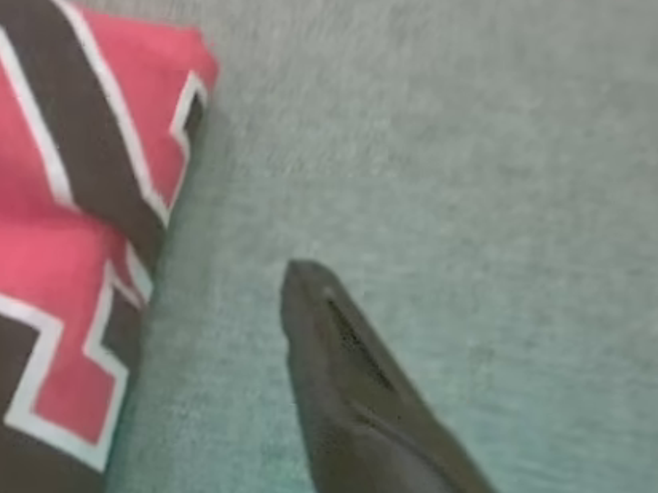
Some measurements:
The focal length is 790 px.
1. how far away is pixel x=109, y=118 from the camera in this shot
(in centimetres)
12 centimetres from the camera.
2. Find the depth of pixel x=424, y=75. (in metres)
Its depth is about 0.16 metres.
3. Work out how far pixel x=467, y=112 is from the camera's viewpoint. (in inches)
About 6 inches from the camera.
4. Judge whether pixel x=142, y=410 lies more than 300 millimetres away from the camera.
No
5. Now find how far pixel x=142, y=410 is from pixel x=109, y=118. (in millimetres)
Roughly 47 millimetres.
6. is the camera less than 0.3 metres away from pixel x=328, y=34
Yes
